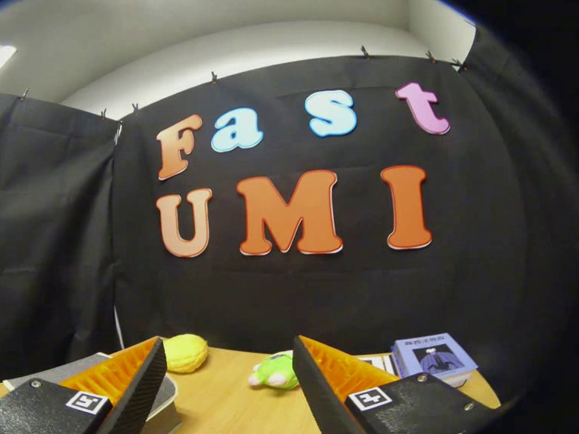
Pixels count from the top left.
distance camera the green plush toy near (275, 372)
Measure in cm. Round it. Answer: Around 44 cm
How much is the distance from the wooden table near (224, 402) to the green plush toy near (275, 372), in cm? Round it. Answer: Around 15 cm
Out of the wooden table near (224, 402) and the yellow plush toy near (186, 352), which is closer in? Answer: The wooden table
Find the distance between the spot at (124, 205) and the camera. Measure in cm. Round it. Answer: Around 110 cm
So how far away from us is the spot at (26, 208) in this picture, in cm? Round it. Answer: Around 61 cm
